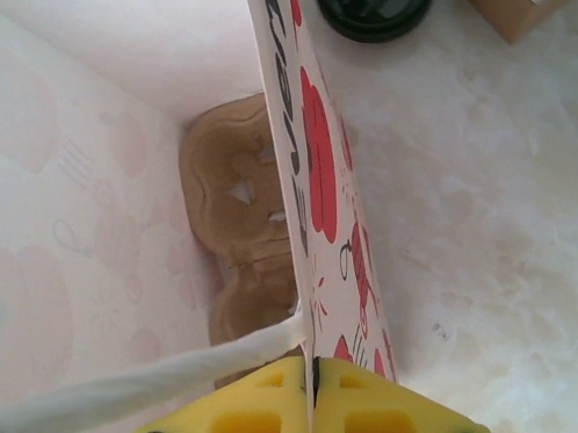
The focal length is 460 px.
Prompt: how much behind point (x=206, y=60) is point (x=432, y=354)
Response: Approximately 64 mm.

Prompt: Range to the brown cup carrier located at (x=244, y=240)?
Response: Approximately 308 mm.

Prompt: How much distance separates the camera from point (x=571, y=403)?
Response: Approximately 299 mm.

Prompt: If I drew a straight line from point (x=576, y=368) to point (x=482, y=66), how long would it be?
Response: Approximately 222 mm.

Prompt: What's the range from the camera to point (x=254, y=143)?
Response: Approximately 314 mm.

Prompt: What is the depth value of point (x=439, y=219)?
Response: Approximately 326 mm.

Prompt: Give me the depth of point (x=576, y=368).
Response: Approximately 300 mm.

